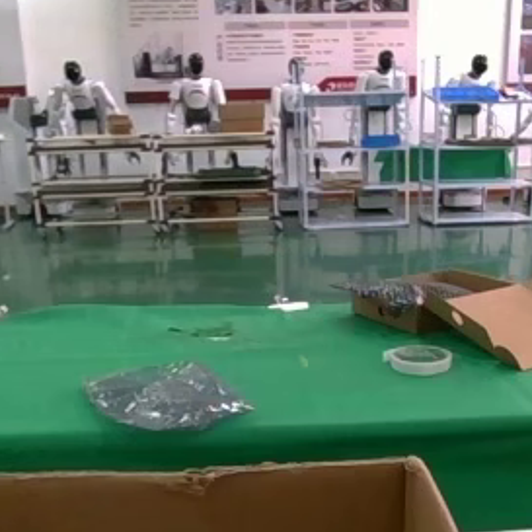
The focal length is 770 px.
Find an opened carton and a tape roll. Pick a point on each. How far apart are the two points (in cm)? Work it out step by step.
Opened carton: pixel (507, 316), depth ~ 115.7 cm
Tape roll: pixel (418, 359), depth ~ 108.4 cm
Gap in the image plane ~ 16.3 cm
Depth gap = 115.7 - 108.4 = 7.3 cm
Straight-line distance = sqrt(gap in the image plane**2 + depth gap**2) = sqrt(16.3**2 + 7.3**2) = 17.9 cm
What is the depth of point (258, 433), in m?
0.872
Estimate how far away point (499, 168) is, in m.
6.478
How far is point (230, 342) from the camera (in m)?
1.189
